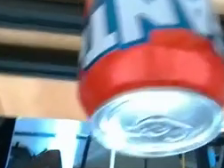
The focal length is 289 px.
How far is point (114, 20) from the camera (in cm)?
11.7
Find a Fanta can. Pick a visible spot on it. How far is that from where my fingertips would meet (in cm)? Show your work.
Where the fingertips would meet: at (145, 166), depth ≈ 10.9 cm
Fanta can: at (154, 63), depth ≈ 10.3 cm
Ahead = object depth - fingertip depth = 10.3 - 10.9 = -0.6 cm
Right of the fingertips ≈ 0.3 cm
Down from the fingertips ≈ -3.8 cm
Straight-line distance = √(ahead² + right² + down²) = √((-0.6)² + 0.3² + (-3.8)²) = 3.9 cm
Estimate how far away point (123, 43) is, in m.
0.109
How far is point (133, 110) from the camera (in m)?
0.112
